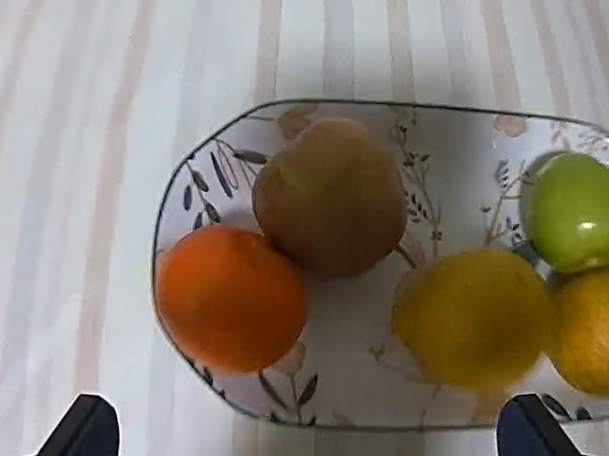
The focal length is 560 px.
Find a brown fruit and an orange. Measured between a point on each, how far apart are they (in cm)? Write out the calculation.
Brown fruit: pixel (328, 196), depth ~ 22.2 cm
Orange: pixel (227, 295), depth ~ 21.3 cm
Offset across the image ~ 5.5 cm
Depth offset = 22.2 - 21.3 = 0.9 cm
Distance = sqrt(offset across the image**2 + depth offset**2) = sqrt(5.5**2 + 0.9**2) = 5.6 cm
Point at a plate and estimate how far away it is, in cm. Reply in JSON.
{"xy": [465, 164], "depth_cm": 28.9}
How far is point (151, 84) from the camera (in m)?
0.32
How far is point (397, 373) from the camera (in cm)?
25.7
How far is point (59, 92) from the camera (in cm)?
31.6
